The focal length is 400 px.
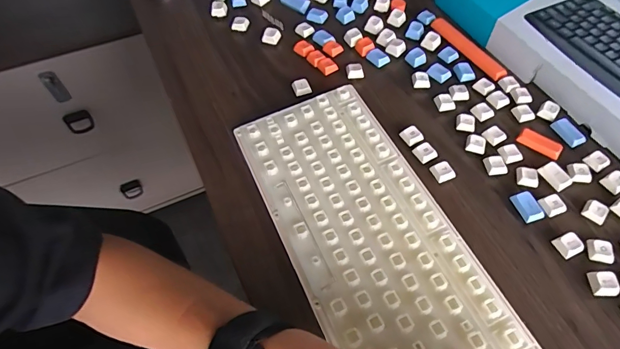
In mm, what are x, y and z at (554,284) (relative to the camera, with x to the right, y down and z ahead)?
(198, 89, 313)

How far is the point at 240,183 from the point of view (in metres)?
0.37

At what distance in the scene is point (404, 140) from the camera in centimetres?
39.5

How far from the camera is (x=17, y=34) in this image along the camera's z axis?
0.73 metres

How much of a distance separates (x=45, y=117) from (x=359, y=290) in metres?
0.80

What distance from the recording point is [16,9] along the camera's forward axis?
2.775 ft

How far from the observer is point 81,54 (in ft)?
2.50

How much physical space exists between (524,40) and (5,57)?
81.8cm

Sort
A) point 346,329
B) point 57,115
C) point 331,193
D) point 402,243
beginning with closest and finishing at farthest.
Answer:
point 346,329, point 402,243, point 331,193, point 57,115

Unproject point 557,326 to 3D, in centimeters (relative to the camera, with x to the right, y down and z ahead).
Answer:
(19.0, 11.7, 29.6)

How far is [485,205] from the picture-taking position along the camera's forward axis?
14.10 inches

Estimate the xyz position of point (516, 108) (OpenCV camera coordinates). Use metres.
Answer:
(0.216, -0.069, 0.406)

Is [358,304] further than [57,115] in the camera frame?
No

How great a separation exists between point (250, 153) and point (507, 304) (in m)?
0.25

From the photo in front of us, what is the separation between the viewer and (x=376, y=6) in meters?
0.51

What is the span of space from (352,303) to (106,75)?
72.8 centimetres

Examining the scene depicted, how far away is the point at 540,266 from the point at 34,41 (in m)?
0.85

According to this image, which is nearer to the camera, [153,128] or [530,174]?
[530,174]

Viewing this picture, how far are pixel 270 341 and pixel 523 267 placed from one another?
21.8cm

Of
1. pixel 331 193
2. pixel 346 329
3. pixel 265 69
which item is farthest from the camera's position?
pixel 265 69

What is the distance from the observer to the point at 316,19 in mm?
502

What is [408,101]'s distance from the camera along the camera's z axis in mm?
436

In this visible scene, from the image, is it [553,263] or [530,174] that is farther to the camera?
[530,174]
